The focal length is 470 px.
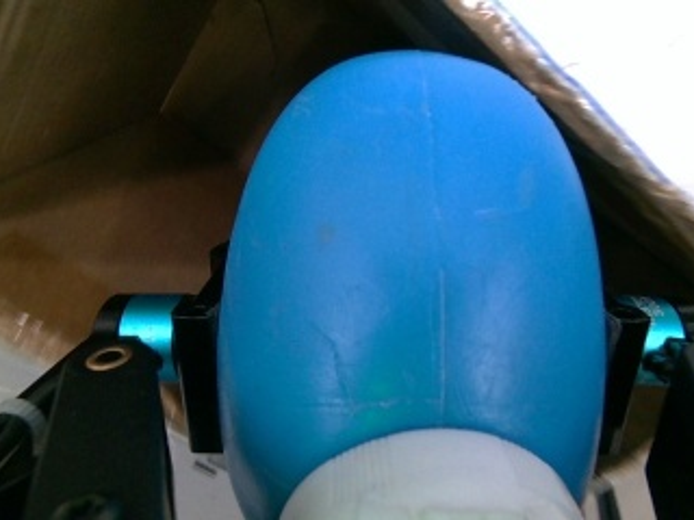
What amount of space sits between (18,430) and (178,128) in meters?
0.189

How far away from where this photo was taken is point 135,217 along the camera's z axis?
14.7cm

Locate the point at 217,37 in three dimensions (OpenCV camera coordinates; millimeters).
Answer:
(-60, -103, 218)

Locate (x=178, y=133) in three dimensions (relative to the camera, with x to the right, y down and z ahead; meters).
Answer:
(-0.080, -0.060, 0.224)

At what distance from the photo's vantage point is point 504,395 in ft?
0.202

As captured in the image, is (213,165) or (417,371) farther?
(213,165)

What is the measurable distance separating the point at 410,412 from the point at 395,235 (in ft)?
0.078

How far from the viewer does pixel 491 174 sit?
68 mm

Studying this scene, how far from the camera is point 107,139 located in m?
0.172

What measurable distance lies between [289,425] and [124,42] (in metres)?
0.132

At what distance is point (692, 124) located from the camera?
0.231m

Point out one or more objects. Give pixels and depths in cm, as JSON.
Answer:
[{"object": "blue bottle", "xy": [413, 250], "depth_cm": 6.5}]

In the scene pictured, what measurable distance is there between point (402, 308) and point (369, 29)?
19.0cm

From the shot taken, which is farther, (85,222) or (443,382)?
(85,222)

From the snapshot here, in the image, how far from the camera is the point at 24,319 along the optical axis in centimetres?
9.4

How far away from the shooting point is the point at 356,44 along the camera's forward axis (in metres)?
0.219

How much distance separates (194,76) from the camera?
0.737 feet
